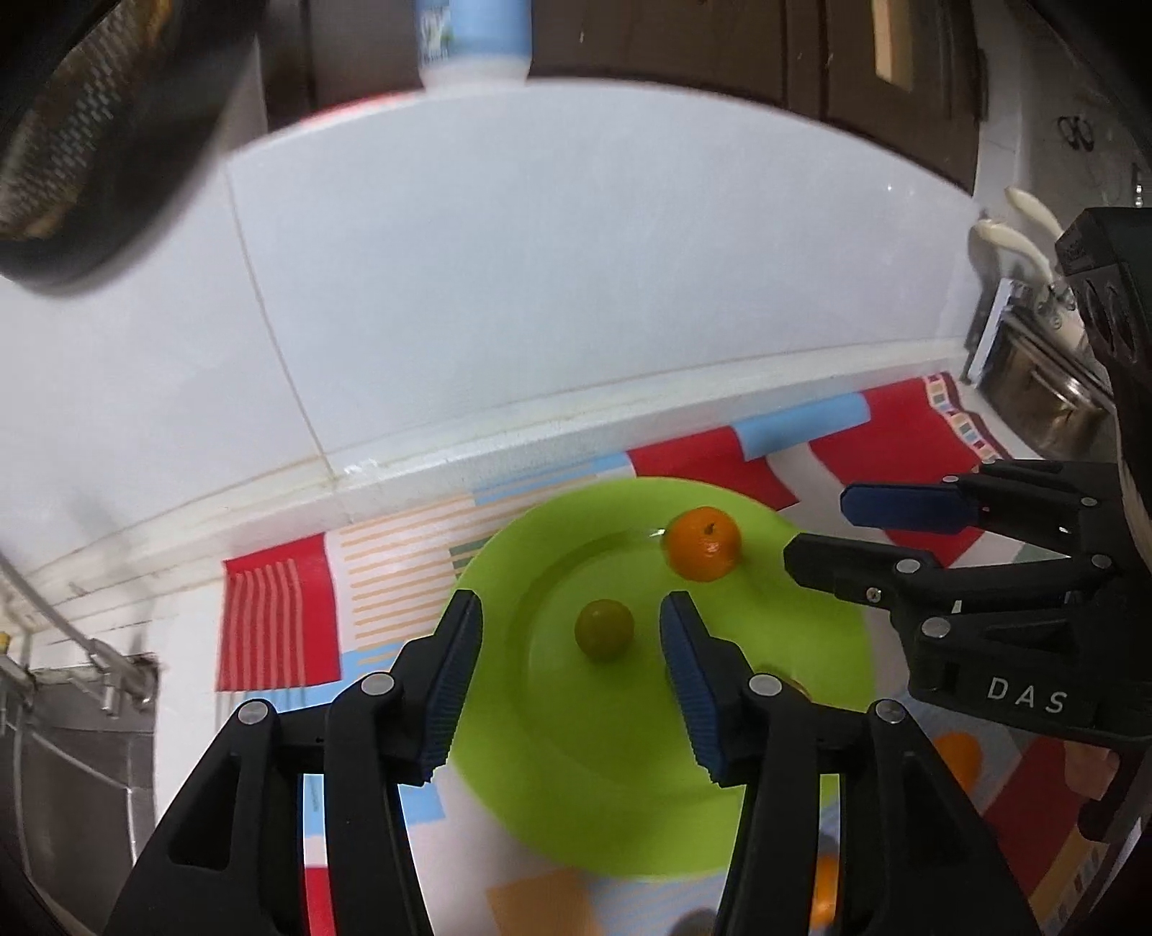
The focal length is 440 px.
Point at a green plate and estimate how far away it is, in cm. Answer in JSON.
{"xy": [574, 749], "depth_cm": 17.3}
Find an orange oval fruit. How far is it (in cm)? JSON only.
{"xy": [702, 541], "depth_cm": 21.7}
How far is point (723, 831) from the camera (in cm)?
13.3
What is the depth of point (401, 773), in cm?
6.6
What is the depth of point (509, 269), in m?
0.206
